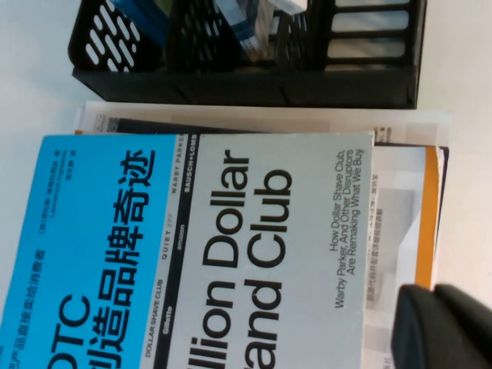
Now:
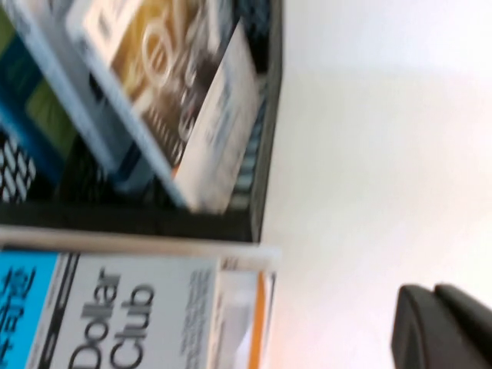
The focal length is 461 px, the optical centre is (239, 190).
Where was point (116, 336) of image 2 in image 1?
[252, 228]
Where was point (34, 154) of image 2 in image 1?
[134, 13]
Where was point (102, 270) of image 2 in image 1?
[227, 151]
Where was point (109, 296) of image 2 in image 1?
[239, 182]
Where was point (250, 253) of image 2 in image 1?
[408, 119]
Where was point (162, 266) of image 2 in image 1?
[299, 145]
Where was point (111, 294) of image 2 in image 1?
[240, 179]
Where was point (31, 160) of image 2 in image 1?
[131, 21]
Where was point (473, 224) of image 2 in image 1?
out of view
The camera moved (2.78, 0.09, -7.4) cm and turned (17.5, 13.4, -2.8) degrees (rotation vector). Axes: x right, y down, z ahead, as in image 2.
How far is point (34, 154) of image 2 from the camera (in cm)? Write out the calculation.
In image 1: (134, 13)
Lens distortion: small
Without the rotation = (134, 13) rotated by (-17.5, -13.4, 2.8) degrees = (29, 147)
Disparity in y = 147 − 154 = -7 px, too small to triangulate
Depth ≈ 44.7 cm
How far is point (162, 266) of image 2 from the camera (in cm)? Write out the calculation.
In image 1: (299, 145)
Lens distortion: small
Without the rotation = (299, 145) rotated by (-17.5, -13.4, 2.8) degrees = (189, 288)
Disparity in x = 189 − 162 = 27 px
Pixels from centre = 189 − 239 = -50 px
Depth = (focal length × move right − pixels from centre × move ahead) / disparity = (461 × 2.78 − (-50) × (-7.4)) / 27 = (1281.58 − 370) / 27 = 911.58 / 27 = 33.8 cm
